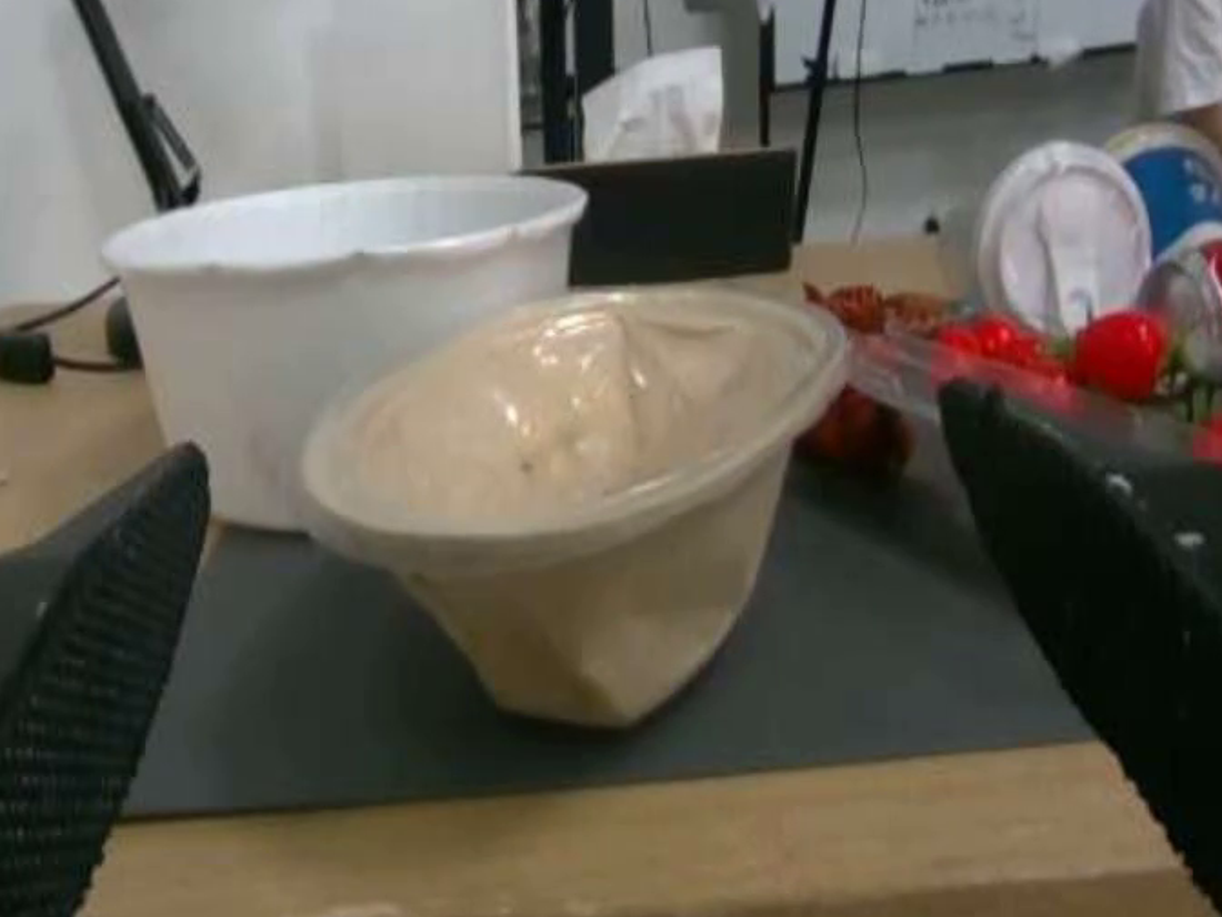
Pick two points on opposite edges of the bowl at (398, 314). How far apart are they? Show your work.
Actual size ≈ 17.7 cm
Endpoints: (153, 397), (568, 258)
Apparent size = √((568 − 153)² + (397 − 258)²) = 438 px
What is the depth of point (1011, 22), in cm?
252.5
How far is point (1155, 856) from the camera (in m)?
0.192
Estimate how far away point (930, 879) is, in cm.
19.1
